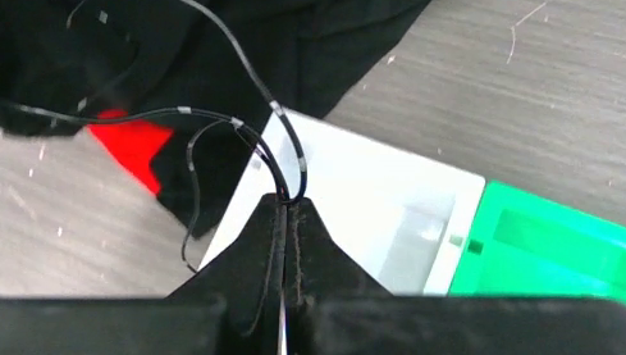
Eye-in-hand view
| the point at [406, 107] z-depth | 15 inches. |
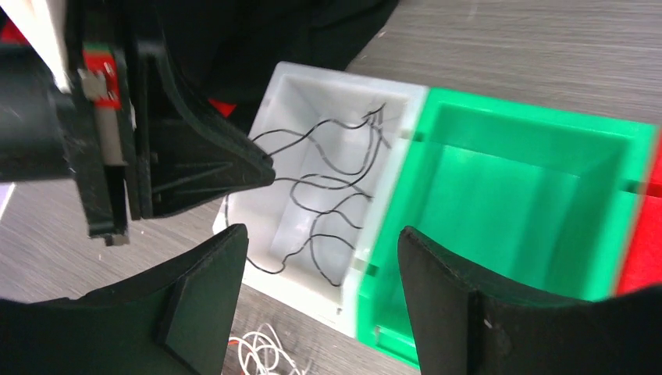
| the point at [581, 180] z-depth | 9 inches. |
